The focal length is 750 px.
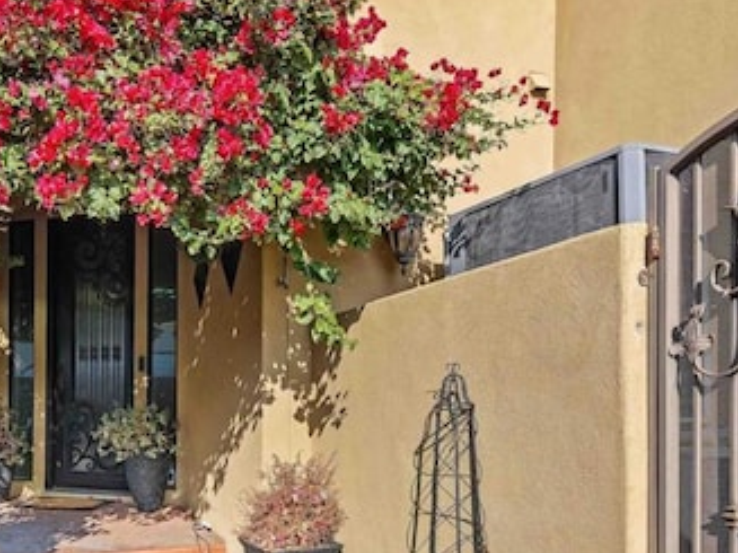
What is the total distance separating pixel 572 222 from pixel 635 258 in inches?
28.6

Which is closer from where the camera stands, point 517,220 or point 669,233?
point 669,233

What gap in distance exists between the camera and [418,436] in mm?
4235

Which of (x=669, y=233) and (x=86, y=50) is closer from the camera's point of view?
(x=669, y=233)

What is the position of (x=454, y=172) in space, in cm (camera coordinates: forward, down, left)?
(531, -68, -54)

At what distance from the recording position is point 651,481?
2785 mm

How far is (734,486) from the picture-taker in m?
2.47

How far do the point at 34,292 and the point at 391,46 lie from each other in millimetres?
4262

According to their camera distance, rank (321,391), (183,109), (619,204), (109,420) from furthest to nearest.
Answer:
(109,420) > (321,391) > (183,109) > (619,204)

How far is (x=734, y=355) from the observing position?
8.32ft

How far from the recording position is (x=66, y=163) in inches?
150

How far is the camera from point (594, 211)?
341cm

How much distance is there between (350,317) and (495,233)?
4.00 feet

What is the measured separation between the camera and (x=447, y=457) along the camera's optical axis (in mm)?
3955

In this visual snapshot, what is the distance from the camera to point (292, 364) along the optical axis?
213 inches

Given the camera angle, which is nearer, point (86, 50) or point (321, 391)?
point (86, 50)

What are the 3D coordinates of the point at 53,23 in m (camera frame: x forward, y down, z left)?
(3.80, -1.30, 1.63)

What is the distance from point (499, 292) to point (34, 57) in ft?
8.64

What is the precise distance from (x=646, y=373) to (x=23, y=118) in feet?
10.4

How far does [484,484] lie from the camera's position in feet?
11.9

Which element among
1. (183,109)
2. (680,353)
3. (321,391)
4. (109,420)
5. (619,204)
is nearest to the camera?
(680,353)

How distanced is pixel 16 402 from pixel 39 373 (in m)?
0.41

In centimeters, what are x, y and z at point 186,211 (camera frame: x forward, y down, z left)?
(415, -37, 103)
